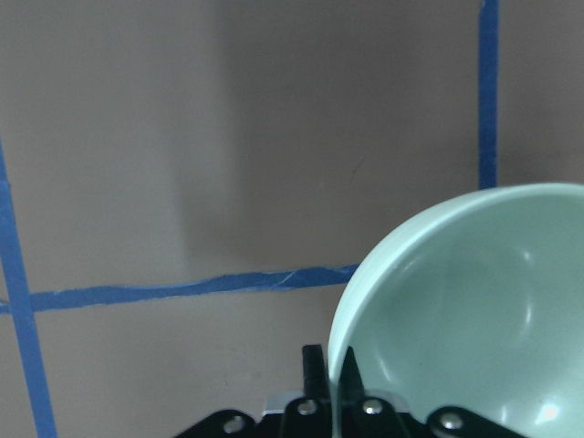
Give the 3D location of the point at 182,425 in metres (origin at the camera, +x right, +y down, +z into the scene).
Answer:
(-0.059, 0.109, 0.225)

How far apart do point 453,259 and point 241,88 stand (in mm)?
124

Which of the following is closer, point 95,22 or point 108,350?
point 95,22

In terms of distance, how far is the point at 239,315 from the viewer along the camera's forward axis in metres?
0.218

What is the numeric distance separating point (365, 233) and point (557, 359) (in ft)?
0.334

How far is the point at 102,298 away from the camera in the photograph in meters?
0.210

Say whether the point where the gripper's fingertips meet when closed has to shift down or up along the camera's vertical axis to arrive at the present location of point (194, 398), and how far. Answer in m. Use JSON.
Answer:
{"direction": "down", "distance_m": 0.036}

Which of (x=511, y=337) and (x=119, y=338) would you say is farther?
(x=119, y=338)

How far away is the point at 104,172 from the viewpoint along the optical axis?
7.90 inches

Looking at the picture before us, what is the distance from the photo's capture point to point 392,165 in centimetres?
21.3

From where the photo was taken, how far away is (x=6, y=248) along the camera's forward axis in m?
0.202

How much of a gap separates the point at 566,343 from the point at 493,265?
4.6cm

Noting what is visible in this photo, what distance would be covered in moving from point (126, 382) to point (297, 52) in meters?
0.186

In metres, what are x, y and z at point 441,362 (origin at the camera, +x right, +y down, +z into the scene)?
(0.068, 0.066, 0.196)

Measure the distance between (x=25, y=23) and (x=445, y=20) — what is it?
7.61 inches

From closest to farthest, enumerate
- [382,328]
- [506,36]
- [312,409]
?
[312,409] < [382,328] < [506,36]

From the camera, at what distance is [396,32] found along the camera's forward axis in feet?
0.663

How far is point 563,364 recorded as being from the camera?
184 mm

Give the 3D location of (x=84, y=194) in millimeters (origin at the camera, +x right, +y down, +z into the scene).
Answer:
(-100, -12, 202)

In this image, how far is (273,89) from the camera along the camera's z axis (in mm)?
201

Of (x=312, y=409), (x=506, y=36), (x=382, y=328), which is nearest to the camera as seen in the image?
(x=312, y=409)

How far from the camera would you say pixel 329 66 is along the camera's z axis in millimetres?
202

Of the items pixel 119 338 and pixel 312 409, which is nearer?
pixel 312 409

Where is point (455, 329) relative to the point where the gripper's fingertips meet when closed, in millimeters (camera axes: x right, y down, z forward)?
(62, -7, 35)

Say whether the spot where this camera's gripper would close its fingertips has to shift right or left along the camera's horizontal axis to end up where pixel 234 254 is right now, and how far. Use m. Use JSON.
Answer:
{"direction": "left", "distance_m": 0.043}

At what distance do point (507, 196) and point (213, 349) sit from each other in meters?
0.156

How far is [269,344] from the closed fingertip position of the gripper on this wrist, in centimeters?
6.7
